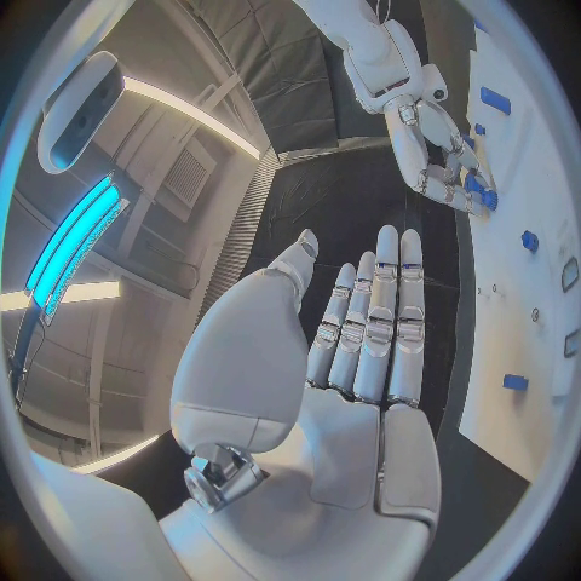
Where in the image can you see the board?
(533,328)

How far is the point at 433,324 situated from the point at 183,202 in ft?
7.680

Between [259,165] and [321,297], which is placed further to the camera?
[259,165]

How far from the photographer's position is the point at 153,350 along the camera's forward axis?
140.0cm

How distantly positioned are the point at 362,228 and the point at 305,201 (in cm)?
47.4

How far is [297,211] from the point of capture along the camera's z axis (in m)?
1.112

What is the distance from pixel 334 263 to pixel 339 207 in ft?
0.995

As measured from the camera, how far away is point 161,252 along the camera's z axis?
1.464 metres

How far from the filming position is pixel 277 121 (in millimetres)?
1036

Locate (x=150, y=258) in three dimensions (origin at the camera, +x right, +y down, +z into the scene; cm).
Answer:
(-153.6, -31.0, 136.8)

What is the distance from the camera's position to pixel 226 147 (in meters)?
1.822

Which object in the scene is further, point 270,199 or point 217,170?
point 217,170

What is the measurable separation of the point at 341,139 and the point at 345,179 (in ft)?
1.374

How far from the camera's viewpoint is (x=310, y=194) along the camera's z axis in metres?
1.081

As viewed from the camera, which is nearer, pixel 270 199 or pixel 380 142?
pixel 380 142

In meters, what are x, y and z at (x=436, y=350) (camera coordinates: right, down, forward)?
(0.561, 0.176, 0.479)

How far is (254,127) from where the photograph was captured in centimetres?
203.0

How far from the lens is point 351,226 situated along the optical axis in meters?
0.837
